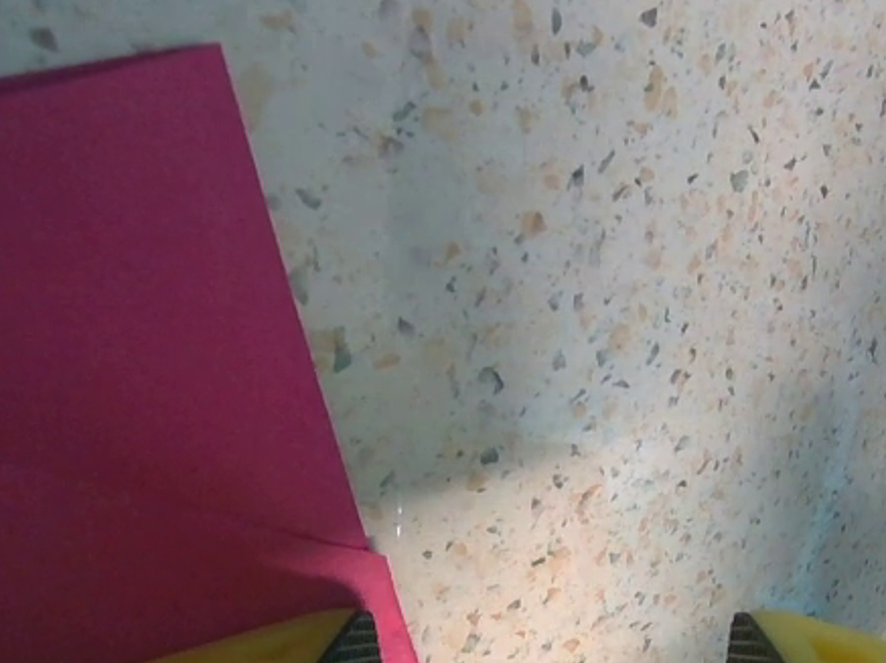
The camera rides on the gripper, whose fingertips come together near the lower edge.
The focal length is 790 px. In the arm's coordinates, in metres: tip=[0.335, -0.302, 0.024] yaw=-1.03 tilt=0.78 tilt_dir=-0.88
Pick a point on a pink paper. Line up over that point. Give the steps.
Pink paper: at (96, 325)
Going straight down, the gripper lands at: (463, 583)
Gap right in the picture ≈ -0.037 m
Gap up in the picture ≈ 0.045 m
Picture right, in the arm's axes = (cos(yaw), sin(yaw)) = (cos(-1.03), sin(-1.03)) = (0.515, -0.857)
Picture up, in the arm's axes = (-sin(yaw), cos(yaw)) = (0.857, 0.515)
Move = gap right × picture right + gap up × picture up = -0.037 × (0.515, -0.857) + 0.045 × (0.857, 0.515) = (0.020, 0.055) m
Target = tip + move = (0.335, -0.302) + (0.020, 0.055) = (0.355, -0.247) m
Length of the move = √(0.020² + 0.055²) = 0.059 m
Already lined up (within 0.02 m)? 0.059 ≥ 0.02, so no
